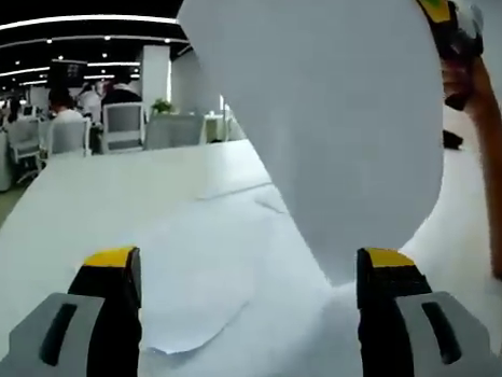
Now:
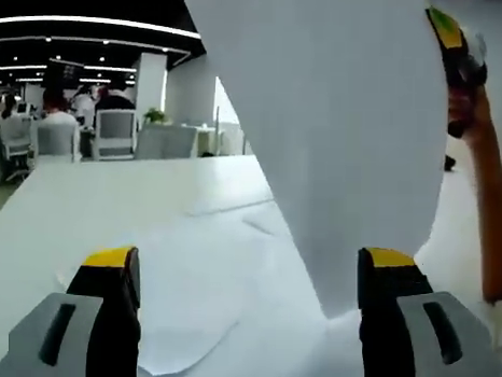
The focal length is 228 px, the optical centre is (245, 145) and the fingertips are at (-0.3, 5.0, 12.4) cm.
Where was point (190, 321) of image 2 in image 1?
[199, 302]
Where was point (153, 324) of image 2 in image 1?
[163, 308]
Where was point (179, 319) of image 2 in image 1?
[189, 301]
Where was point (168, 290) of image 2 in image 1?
[178, 273]
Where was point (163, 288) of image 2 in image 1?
[173, 272]
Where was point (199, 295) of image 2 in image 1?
[209, 276]
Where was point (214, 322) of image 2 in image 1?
[224, 301]
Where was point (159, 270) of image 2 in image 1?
[169, 255]
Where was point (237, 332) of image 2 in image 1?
[246, 310]
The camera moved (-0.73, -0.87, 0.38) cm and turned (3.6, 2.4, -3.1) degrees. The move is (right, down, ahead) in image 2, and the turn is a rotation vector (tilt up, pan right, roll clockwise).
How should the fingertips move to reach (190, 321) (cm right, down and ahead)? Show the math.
Same point in image 1: (199, 302)
Lens distortion: too large to triangulate
Estimated depth ≈ 17.8 cm
Right of the camera ≈ -5.7 cm
Down from the camera ≈ 18.3 cm
Offset = (right, down, depth) - fingertips = (-5.7, 18.3, 17.8) - (-0.3, 5.0, 12.4) = (-5.4, 13.3, 5.4) cm
Between the fingers? no
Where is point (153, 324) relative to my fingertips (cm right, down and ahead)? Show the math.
Same point in image 1: (163, 308)
Lens distortion: too large to triangulate
Estimated depth ≈ 16.2 cm
Right of the camera ≈ -9.3 cm
Down from the camera ≈ 18.3 cm
Offset = (right, down, depth) - fingertips = (-9.3, 18.3, 16.2) - (-0.3, 5.0, 12.4) = (-9.0, 13.3, 3.8) cm
Between the fingers? no
